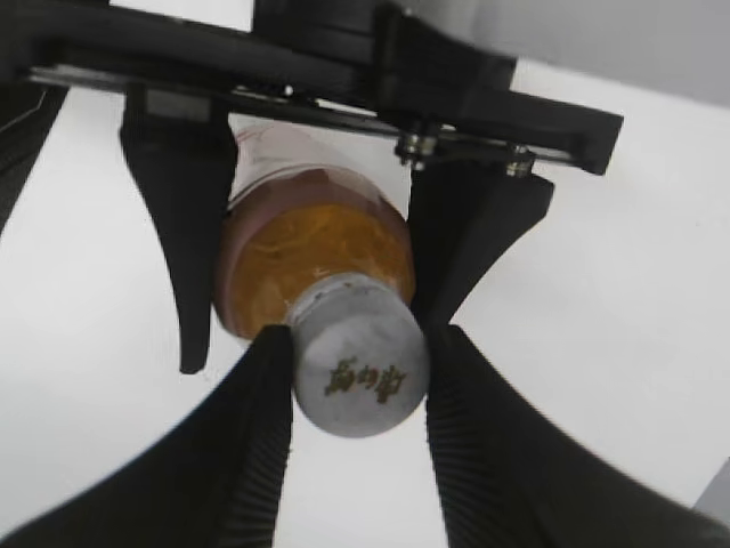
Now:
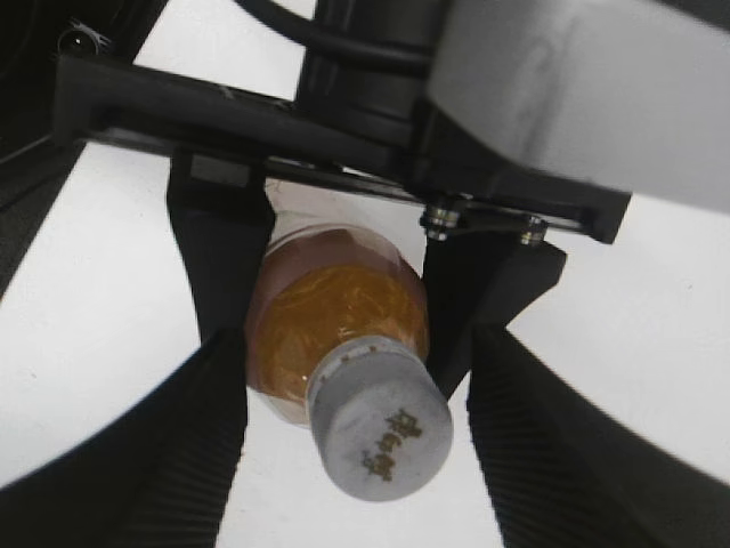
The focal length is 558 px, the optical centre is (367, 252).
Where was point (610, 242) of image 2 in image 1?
[602, 172]
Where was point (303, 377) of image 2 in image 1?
[280, 318]
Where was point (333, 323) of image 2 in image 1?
[309, 263]
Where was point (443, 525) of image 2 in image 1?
hidden
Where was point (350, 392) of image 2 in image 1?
[322, 327]
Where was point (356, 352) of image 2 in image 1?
[330, 288]
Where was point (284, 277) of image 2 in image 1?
[257, 220]
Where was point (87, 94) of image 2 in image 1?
[24, 24]
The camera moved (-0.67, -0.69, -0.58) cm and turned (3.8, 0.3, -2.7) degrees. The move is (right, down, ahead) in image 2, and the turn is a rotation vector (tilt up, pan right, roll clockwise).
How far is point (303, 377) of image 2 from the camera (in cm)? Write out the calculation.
Match in image 1: (280, 318)
Lens distortion: small
Without the rotation = (280, 318) rotated by (-3.8, -0.3, 2.7) degrees = (272, 352)
Disparity in x = 272 - 303 = -31 px
Pixels from centre = 272 - 367 = -95 px
Depth = (focal length * move right - pixels from centre * move ahead) / disparity = (558 * (-0.67) - (-95) * (-0.58)) / (-31) = (-373.86 - 55.1) / (-31) = -428.96 / (-31) = 13.8 cm
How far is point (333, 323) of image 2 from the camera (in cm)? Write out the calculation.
Match in image 1: (309, 263)
Lens distortion: small
Without the rotation = (309, 263) rotated by (-3.8, -0.3, 2.7) degrees = (305, 297)
Disparity in x = 305 - 333 = -28 px
Pixels from centre = 305 - 367 = -62 px
Depth = (focal length * move right - pixels from centre * move ahead) / disparity = (558 * (-0.67) - (-62) * (-0.58)) / (-28) = (-373.86 - 35.96) / (-28) = -409.82 / (-28) = 14.6 cm
